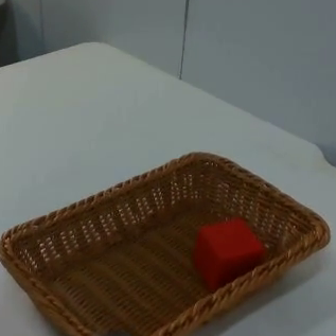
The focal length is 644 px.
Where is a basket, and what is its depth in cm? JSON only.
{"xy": [94, 209], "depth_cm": 67.2}
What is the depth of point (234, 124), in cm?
96.1
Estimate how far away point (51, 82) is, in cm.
105.4
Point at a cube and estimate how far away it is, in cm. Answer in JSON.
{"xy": [228, 252], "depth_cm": 60.8}
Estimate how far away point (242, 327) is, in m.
0.617
